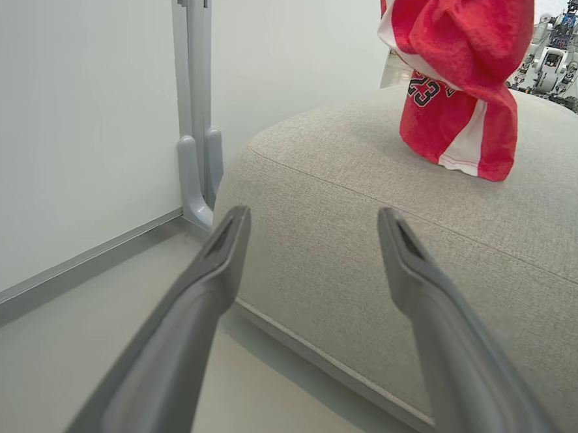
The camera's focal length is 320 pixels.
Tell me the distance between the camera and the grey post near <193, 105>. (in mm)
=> 629 mm
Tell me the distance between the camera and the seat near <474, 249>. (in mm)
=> 279 mm
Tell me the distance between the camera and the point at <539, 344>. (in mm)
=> 258 mm
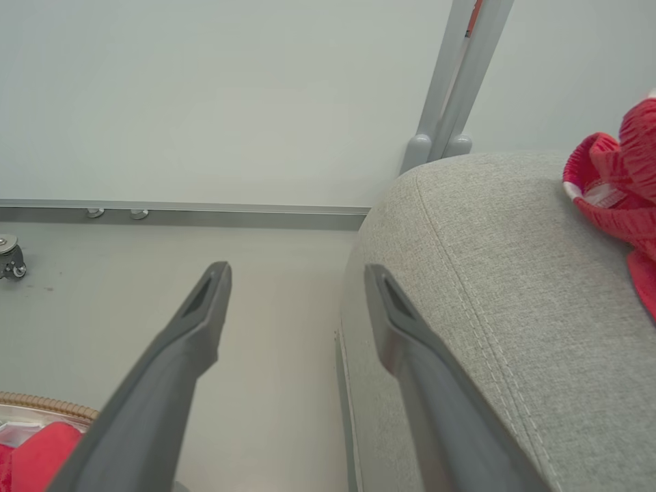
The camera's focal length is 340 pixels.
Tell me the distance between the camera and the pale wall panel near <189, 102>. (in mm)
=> 514 mm
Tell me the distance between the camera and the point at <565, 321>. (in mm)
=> 196 mm
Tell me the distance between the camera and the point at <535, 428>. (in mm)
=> 168 mm
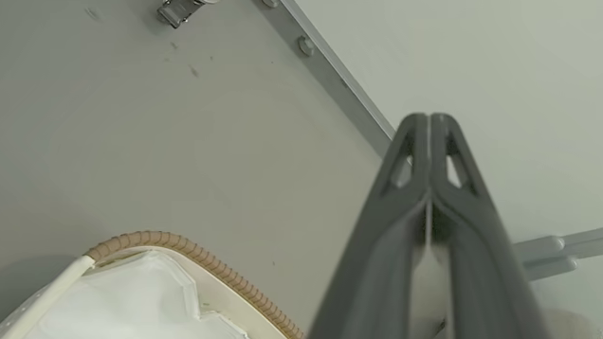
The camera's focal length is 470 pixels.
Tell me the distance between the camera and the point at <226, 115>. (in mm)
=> 669 mm
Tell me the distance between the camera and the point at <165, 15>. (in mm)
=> 582 mm
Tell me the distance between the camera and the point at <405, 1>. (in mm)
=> 628 mm
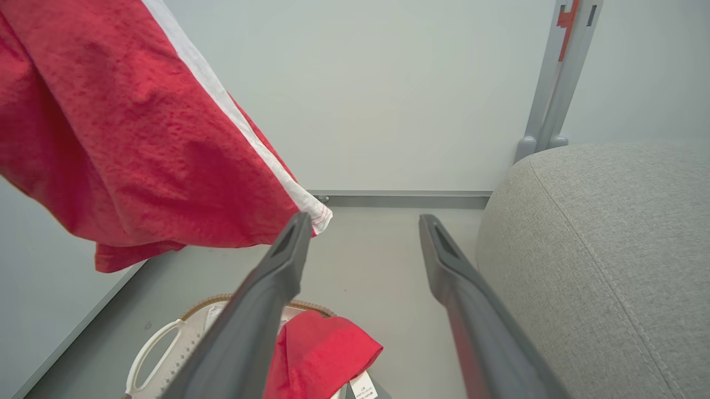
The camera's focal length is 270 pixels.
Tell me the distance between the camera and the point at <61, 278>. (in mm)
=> 499 mm
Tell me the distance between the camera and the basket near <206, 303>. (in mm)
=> 466 mm
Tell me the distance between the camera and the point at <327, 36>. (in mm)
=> 581 mm
